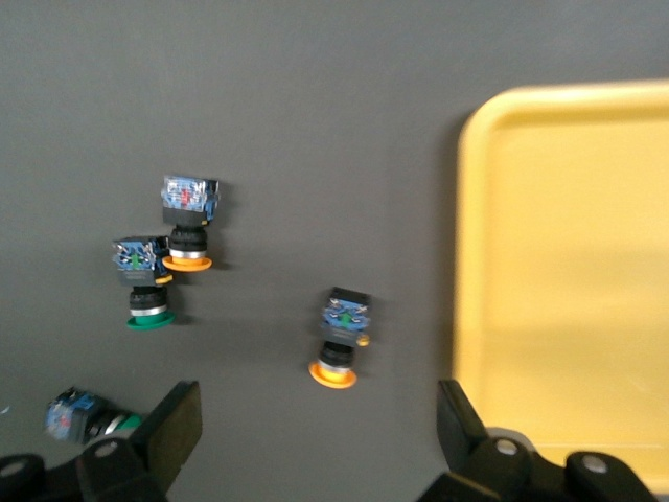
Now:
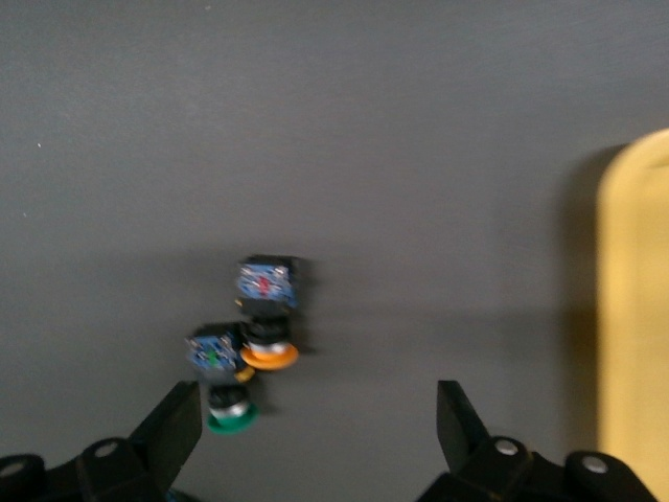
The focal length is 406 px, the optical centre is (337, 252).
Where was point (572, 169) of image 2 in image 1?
[447, 127]
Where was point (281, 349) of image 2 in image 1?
[198, 257]
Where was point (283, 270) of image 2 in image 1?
[204, 185]
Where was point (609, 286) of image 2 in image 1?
[463, 219]
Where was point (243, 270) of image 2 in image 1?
[168, 181]
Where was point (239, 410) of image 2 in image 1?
[157, 312]
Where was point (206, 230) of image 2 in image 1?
[141, 149]
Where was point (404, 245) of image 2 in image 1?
[309, 178]
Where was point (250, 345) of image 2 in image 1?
[170, 253]
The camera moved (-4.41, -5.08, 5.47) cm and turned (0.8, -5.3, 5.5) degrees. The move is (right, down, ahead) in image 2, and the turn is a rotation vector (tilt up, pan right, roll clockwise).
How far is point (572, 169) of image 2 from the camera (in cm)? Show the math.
Match in image 1: (447, 127)
Lens distortion: small
With the camera's turn undone = (447, 127) rotated by (-0.8, 5.3, -5.5) degrees = (475, 118)
Disparity in x = 475 - 572 = -97 px
Pixels from centre = 475 - 337 = 138 px
Depth = (focal length * move right - pixels from centre * move ahead) / disparity = (406 * (-4.41) - 138 * 5.47) / (-97) = (-1790.46 - 754.86) / (-97) = -2545.32 / (-97) = 26.2 cm
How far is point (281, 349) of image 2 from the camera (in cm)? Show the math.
Match in image 1: (198, 257)
Lens distortion: small
With the camera's turn undone = (198, 257) rotated by (-0.8, 5.3, -5.5) degrees = (240, 274)
Disparity in y = 274 - 349 = -75 px
Pixels from centre = 274 - 252 = 22 px
Depth = (focal length * move down - pixels from centre * move ahead) / disparity = (406 * (-5.08) - 22 * 5.47) / (-75) = (-2062.48 - 120.34) / (-75) = -2182.82 / (-75) = 29.1 cm
